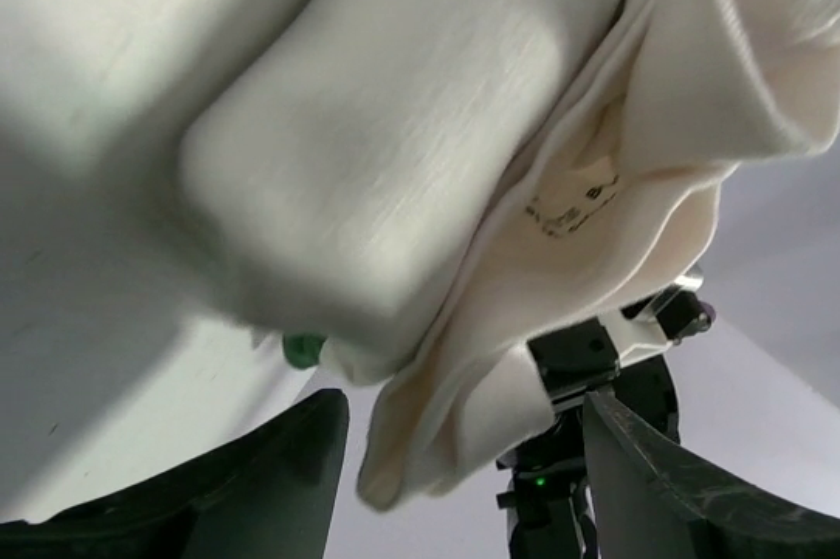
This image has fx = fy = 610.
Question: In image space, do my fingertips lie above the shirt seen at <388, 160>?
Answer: no

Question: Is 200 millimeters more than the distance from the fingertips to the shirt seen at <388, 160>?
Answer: yes

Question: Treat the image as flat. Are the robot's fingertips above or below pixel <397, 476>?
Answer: above

